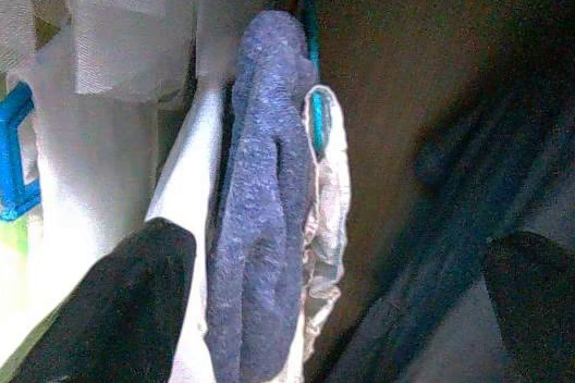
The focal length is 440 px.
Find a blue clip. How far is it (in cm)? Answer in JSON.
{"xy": [11, 152], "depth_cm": 16.9}
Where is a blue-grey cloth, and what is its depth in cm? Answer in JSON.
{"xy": [267, 163], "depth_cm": 13.1}
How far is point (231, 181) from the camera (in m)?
0.13
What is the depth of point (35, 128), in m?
0.17
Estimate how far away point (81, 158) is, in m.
0.20
